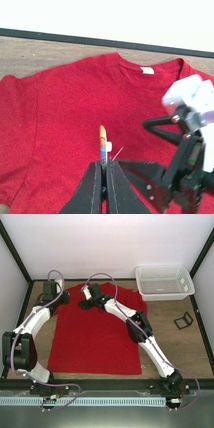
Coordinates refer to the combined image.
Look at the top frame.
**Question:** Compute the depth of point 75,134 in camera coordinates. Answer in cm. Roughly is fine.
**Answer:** 28 cm.

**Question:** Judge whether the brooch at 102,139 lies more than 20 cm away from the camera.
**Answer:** No.

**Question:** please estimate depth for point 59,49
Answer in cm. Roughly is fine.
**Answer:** 35 cm.

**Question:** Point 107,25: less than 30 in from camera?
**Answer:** Yes.

